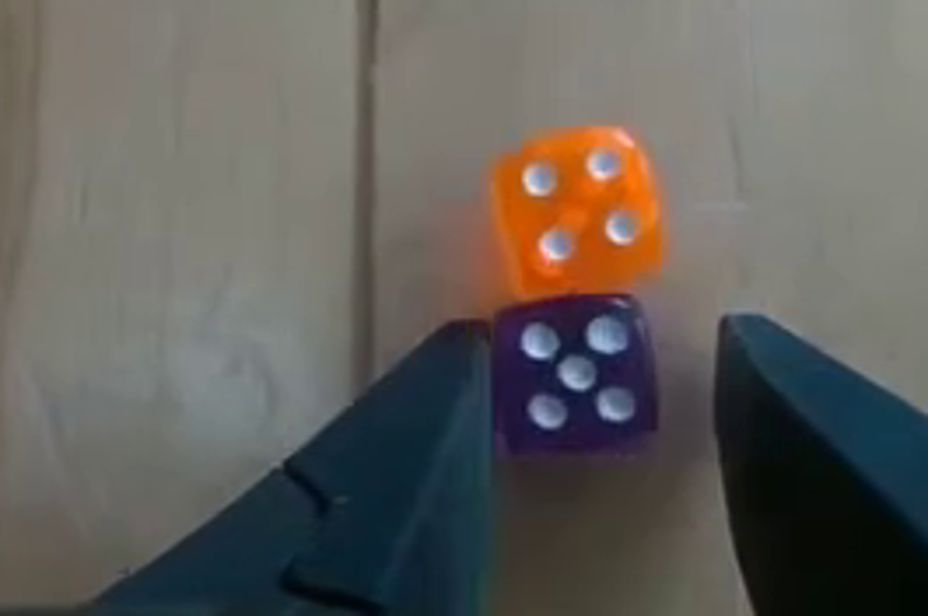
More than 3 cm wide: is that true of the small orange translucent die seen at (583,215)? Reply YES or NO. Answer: NO
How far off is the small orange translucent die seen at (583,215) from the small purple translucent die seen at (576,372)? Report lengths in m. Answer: about 0.014 m
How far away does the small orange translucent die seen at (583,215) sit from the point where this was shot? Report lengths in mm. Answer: about 102 mm
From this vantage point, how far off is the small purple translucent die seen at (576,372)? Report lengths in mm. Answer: about 102 mm
